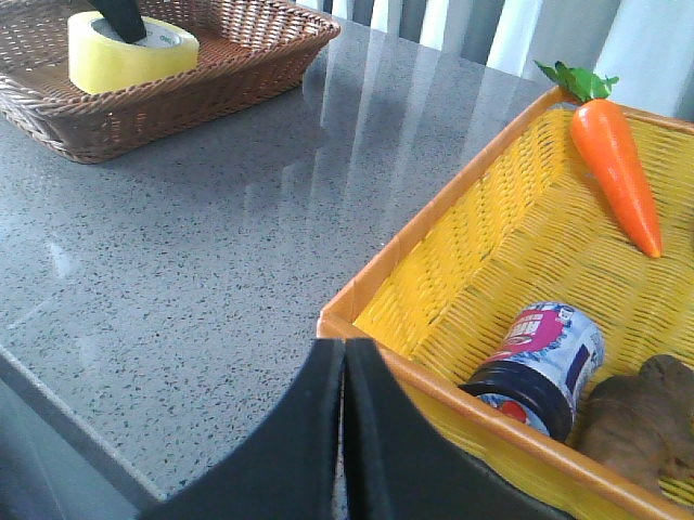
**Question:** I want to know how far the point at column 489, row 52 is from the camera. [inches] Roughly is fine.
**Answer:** 29

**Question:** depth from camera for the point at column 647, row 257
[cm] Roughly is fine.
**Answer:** 41

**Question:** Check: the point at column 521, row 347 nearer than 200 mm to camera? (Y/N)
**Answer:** N

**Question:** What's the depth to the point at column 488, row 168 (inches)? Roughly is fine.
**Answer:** 14

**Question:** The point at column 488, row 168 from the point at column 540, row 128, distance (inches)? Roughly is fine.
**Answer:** 5

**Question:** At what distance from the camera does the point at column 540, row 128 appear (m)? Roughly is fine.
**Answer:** 0.45

